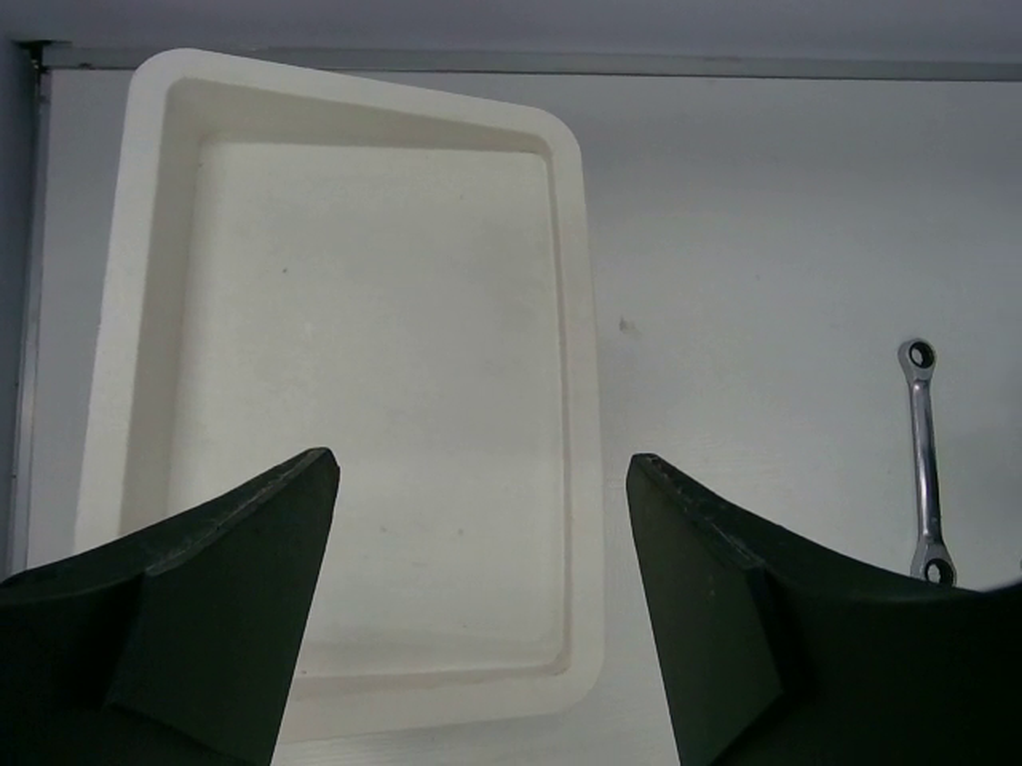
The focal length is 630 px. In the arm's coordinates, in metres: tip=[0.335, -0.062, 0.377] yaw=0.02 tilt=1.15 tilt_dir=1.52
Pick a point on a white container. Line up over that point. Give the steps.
White container: at (348, 267)
Going straight down, the gripper lands at: (447, 504)
Error right in the picture ~ -0.048 m
Error up in the picture ~ 0.105 m
Picture right, in the arm's axes = (cos(yaw), sin(yaw)) = (cos(0.02), sin(0.02)) = (1.000, 0.020)
Picture up, in the arm's axes = (-sin(yaw), cos(yaw)) = (-0.020, 1.000)
Move = error right * picture right + error up * picture up = -0.048 * (1.000, 0.020) + 0.105 * (-0.020, 1.000) = (-0.050, 0.104) m
Target = tip + move = (0.335, -0.062) + (-0.050, 0.104) = (0.285, 0.042) m
Distance to move = sqrt((-0.050)**2 + 0.104**2) = 0.115 m
Lined up already (within 0.02 m)? 0.115 >= 0.02, so no
